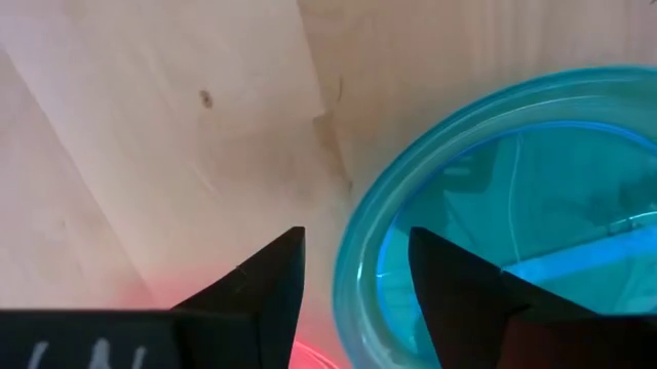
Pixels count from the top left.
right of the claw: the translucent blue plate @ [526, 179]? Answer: yes
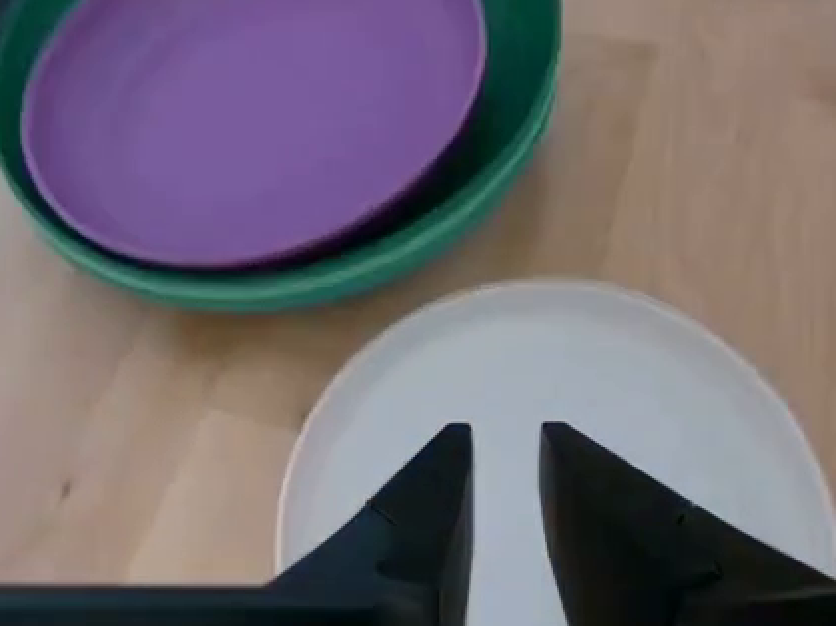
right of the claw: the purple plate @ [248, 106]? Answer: no
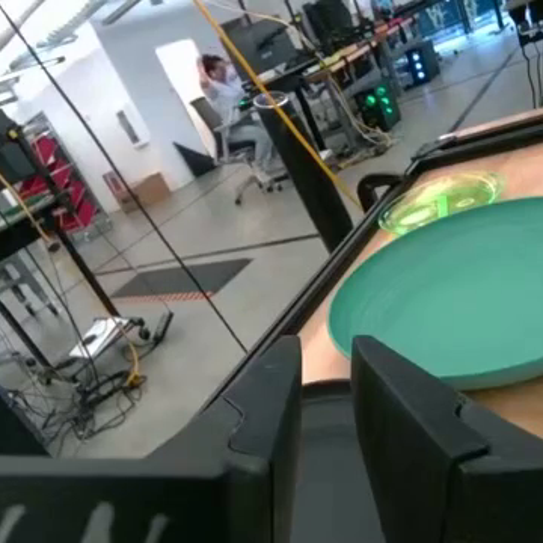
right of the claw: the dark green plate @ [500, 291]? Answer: yes
